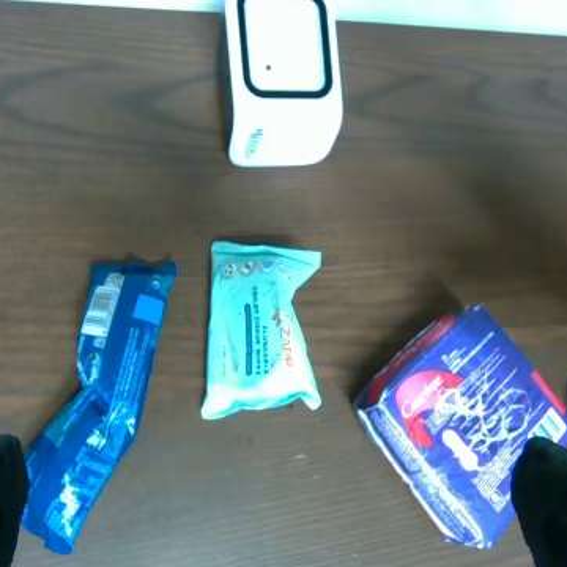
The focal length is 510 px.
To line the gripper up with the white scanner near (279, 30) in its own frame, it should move 0.9 centimetres right and 7.5 centimetres up.
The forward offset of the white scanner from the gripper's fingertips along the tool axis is 36.0 centimetres.
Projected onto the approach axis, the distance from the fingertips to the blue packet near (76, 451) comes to 15.9 centimetres.
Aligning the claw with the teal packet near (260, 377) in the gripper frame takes 0.4 centimetres left and 13.4 centimetres down.
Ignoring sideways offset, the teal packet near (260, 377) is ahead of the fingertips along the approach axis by 21.0 centimetres.
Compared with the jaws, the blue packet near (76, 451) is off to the left.
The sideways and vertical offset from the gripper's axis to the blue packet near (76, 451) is 11.4 centimetres left and 15.2 centimetres down.
